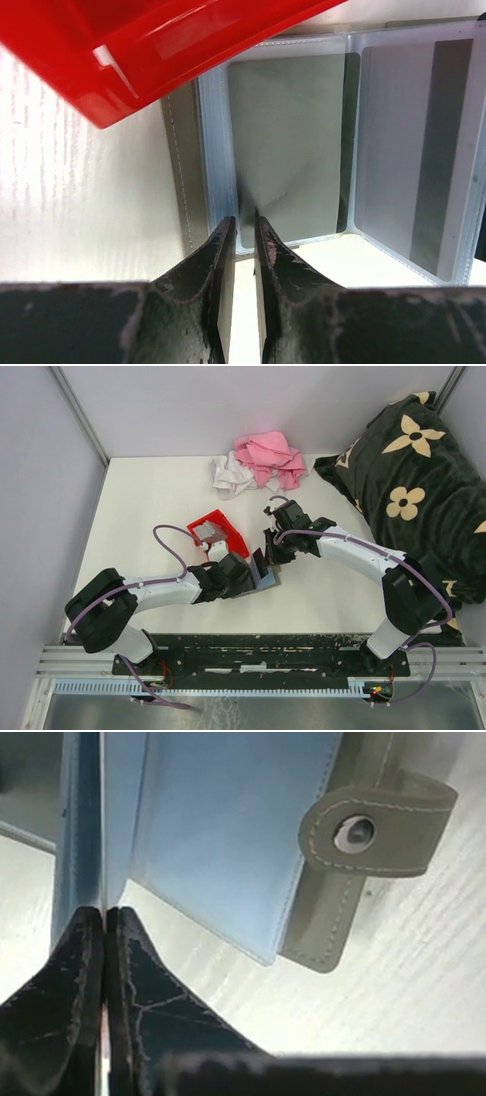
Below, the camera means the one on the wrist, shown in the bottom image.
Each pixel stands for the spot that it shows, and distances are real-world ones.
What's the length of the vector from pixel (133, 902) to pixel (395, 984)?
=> Roughly 8.8 cm.
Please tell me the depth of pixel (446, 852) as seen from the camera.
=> 20.9 cm or so.
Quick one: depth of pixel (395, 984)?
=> Pixel (395, 984) sits about 23.4 cm away.
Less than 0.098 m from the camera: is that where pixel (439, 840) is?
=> no
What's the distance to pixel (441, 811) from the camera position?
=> 18.7 cm or so.
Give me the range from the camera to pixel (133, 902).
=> It's roughly 25.0 cm from the lens.
